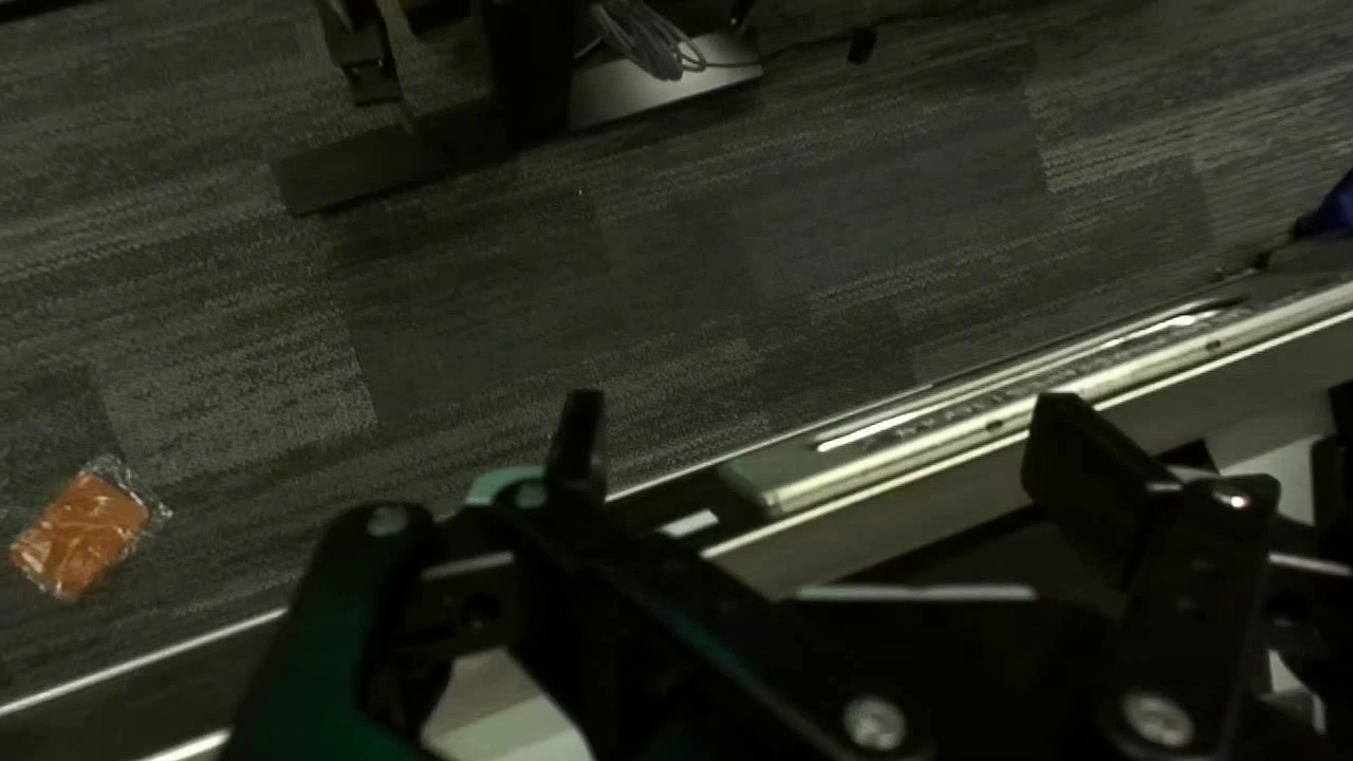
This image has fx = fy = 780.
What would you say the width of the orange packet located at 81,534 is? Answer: 12.3 centimeters wide.
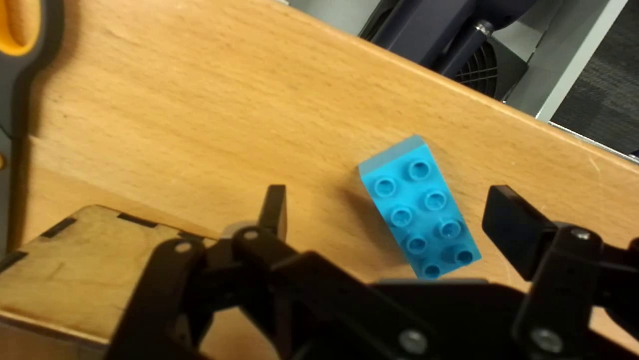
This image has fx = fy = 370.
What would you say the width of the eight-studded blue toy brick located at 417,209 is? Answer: 3.1 centimeters wide.
